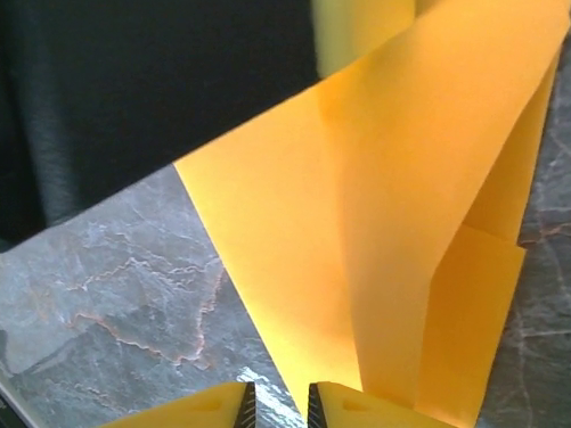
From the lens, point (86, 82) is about 4.6 cm away.
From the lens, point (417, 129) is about 8.8 cm away.
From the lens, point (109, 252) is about 18.0 cm away.
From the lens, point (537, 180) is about 7.7 cm away.
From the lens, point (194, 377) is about 15.7 cm away.
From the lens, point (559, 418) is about 8.1 cm away.
